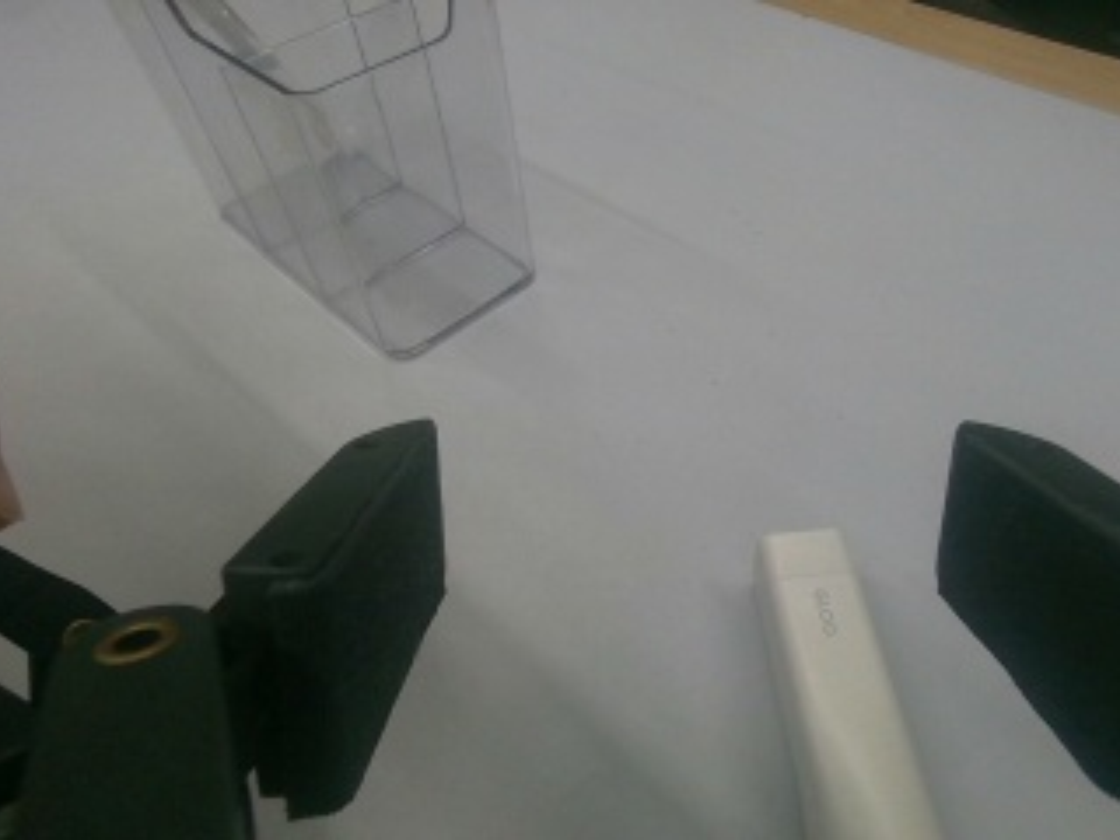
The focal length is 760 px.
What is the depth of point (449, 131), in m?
0.20
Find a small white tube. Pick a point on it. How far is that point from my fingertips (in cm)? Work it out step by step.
Where the fingertips would meet: at (669, 464), depth ≈ 11.2 cm
Small white tube: at (862, 796), depth ≈ 13.1 cm
Ahead = object depth − fingertip depth = 13.1 − 11.2 = 1.9 cm
Right of the fingertips ≈ 3.5 cm
Down from the fingertips ≈ 5.9 cm
Total distance = √(ahead² + right² + down²) = √(1.9² + 3.5² + 5.9²) = 7.1 cm
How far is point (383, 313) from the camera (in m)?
0.23
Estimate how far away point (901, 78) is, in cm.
34.2
